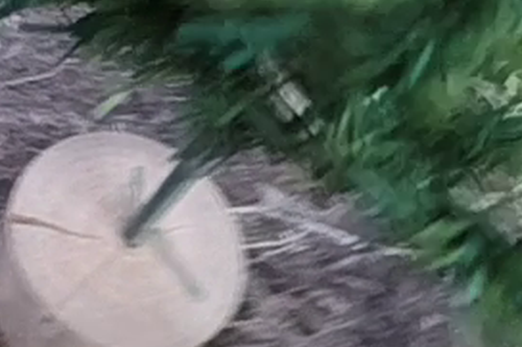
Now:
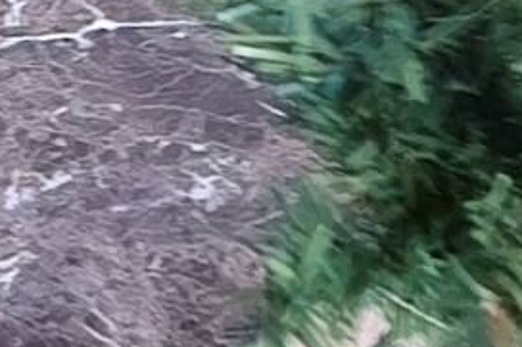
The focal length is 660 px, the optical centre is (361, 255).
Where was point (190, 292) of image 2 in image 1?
out of view
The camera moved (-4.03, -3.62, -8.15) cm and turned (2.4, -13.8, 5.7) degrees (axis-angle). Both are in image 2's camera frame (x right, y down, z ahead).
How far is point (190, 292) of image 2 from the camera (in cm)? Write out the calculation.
Same point in image 1: out of view, so can't triangulate
Estimated depth ≈ 35.1 cm
